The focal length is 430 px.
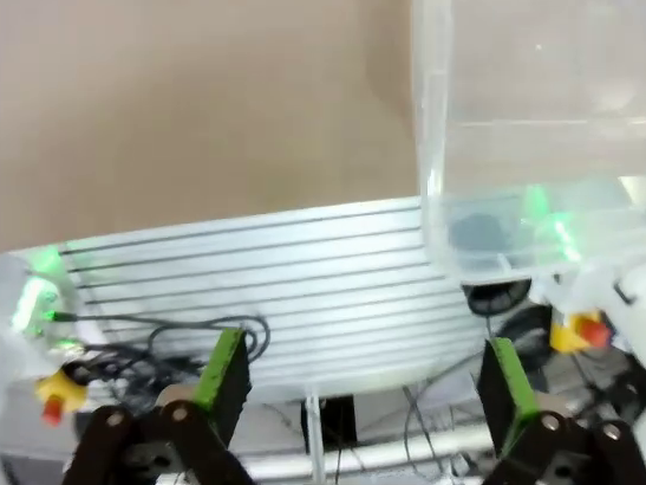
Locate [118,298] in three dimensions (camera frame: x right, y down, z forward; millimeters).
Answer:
(-277, 76, 533)

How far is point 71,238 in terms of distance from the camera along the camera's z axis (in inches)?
11.93

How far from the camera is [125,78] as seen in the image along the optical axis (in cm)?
23.4

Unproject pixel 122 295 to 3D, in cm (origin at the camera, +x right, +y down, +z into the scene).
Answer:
(-27.0, 7.0, 53.1)

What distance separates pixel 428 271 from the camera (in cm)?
56.1

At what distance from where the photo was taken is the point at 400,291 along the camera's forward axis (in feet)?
1.89

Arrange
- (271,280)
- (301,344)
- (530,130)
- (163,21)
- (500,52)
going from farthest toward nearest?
(301,344) > (271,280) > (530,130) > (500,52) > (163,21)

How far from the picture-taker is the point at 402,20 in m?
0.23

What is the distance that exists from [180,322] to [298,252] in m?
0.20

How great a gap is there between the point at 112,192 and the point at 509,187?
0.30 metres

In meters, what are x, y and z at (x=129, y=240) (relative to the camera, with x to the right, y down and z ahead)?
(-0.233, -0.002, 0.481)

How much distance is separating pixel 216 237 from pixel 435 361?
42.4 cm

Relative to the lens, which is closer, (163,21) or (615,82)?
(163,21)

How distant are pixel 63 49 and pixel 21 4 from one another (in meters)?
0.05

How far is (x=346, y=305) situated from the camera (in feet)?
1.91

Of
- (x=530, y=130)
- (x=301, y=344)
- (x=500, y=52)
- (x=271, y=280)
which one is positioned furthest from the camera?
(x=301, y=344)

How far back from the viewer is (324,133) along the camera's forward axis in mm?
273

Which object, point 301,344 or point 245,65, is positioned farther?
point 301,344

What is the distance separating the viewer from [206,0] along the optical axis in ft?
0.69

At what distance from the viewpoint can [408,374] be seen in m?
0.70

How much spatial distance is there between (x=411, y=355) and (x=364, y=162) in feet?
1.52

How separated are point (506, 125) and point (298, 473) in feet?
2.12

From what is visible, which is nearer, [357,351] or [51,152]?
[51,152]
